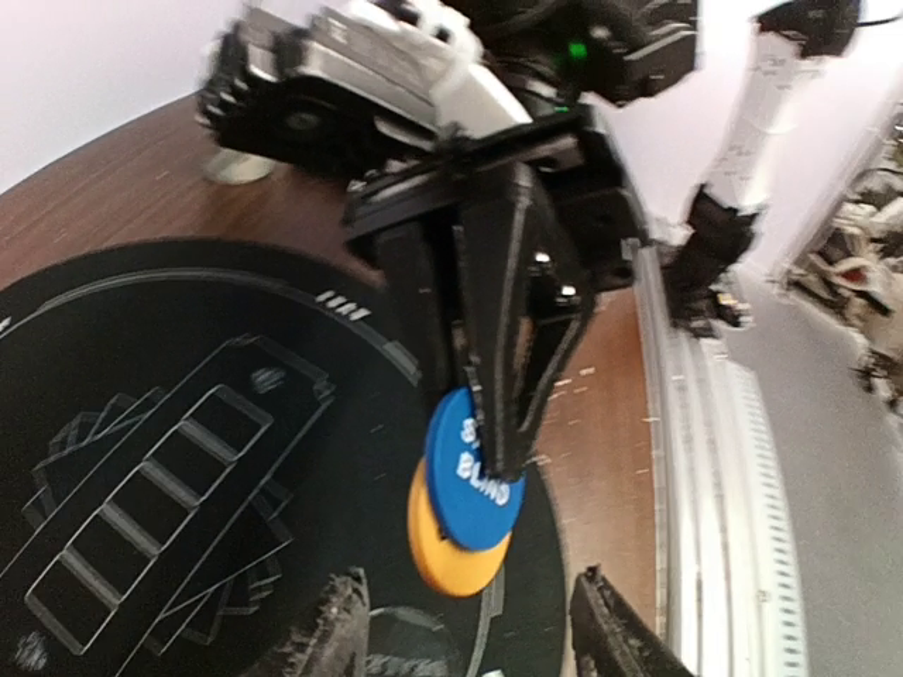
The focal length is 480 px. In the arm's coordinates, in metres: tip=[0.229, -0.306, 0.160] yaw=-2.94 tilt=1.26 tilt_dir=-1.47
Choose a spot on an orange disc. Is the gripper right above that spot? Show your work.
Orange disc: at (456, 571)
Where the gripper would land: (386, 675)
Gap right in the image ≈ 0.003 m
Gap up in the image ≈ 0.015 m
Image right, in the arm's axes = (cos(yaw), sin(yaw)) = (cos(-2.94), sin(-2.94)) = (-0.980, -0.200)
Image up, in the arm's axes = (-sin(yaw), cos(yaw)) = (0.200, -0.980)
Move = gap right · image right + gap up · image up = 0.003 · (-0.980, -0.200) + 0.015 · (0.200, -0.980) = (0.000, -0.015) m
New position = tip + move = (0.229, -0.306) + (0.000, -0.015) = (0.229, -0.321) m
Distance to move = √(0.000² + (-0.015)²) = 0.015 m
Lined up (within 0.02 m)? 0.015 < 0.02, so yes
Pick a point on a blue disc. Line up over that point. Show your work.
Blue disc: at (474, 507)
Where the gripper would land: (386, 675)
Gap right in the image ≈ 0.005 m
Gap up in the image ≈ 0.032 m
Image right, in the arm's axes = (cos(yaw), sin(yaw)) = (cos(-2.94), sin(-2.94)) = (-0.980, -0.200)
Image up, in the arm's axes = (-sin(yaw), cos(yaw)) = (0.200, -0.980)
Move = gap right · image right + gap up · image up = 0.005 · (-0.980, -0.200) + 0.032 · (0.200, -0.980) = (0.002, -0.032) m
New position = tip + move = (0.229, -0.306) + (0.002, -0.032) = (0.231, -0.338) m
Distance to move = √(0.002² + (-0.032)²) = 0.032 m
Lined up before moving (within 0.02 m)? 0.032 ≥ 0.02, so no
